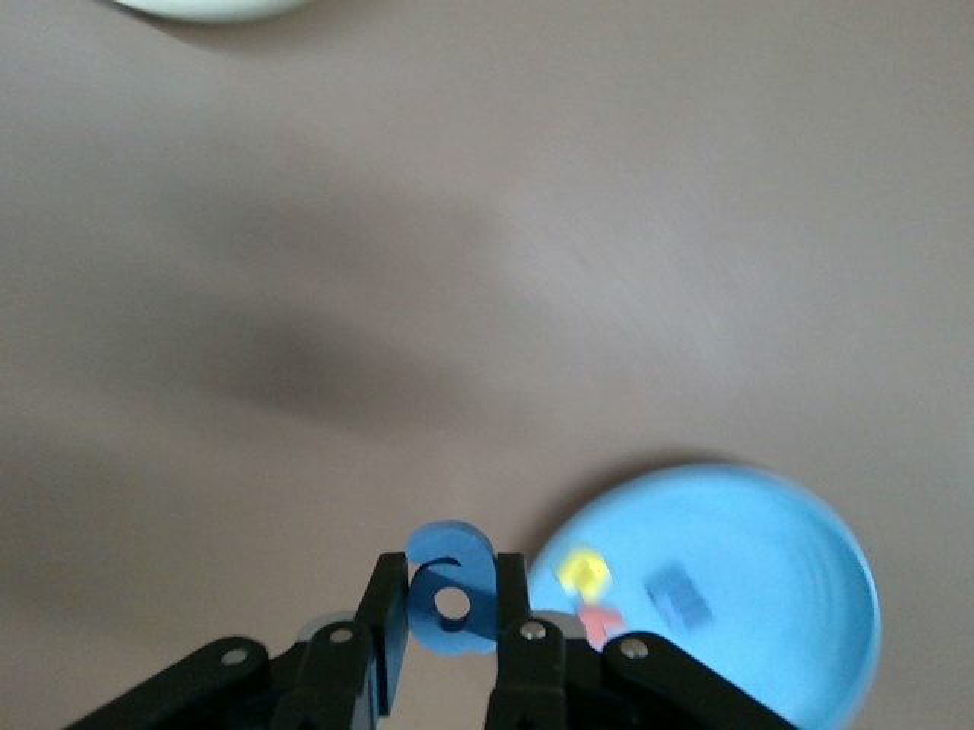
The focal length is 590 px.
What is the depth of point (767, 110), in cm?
28.4
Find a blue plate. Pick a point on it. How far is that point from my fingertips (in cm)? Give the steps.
Where the fingertips would meet: at (451, 581), depth ~ 16.4 cm
Blue plate: at (722, 558), depth ~ 32.5 cm
Forward = object depth - fingertip depth = 32.5 - 16.4 = 16.1 cm
Right of the fingertips ~ 13.9 cm
Down from the fingertips ~ 4.7 cm
Total distance = sqrt(forward**2 + right**2 + down**2) = sqrt(16.1**2 + 13.9**2 + 4.7**2) = 21.8 cm
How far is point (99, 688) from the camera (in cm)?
32.8
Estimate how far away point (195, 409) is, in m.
0.300
